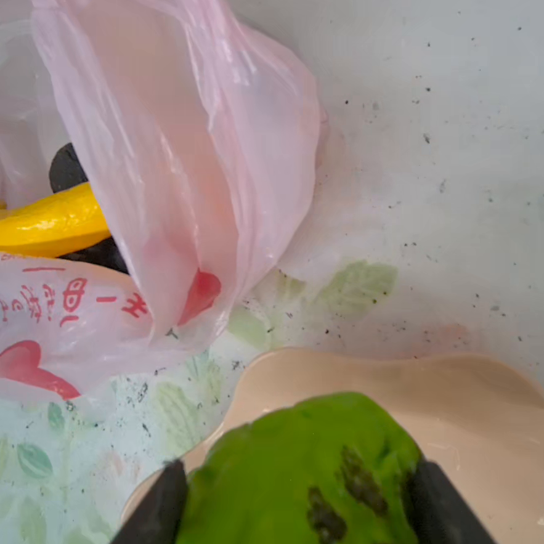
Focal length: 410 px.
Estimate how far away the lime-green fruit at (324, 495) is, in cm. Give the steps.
Real span ≈ 4.1 cm
Edge pixels: (188, 495), (403, 495)
Span in pixels = 403 - 188 = 215 px
Depth = focal length · real span / span in pixels = 410 · 4.1 / 215 = 7.8 cm
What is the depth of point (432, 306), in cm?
23.5
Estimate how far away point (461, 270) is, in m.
0.234
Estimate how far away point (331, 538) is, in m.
0.071
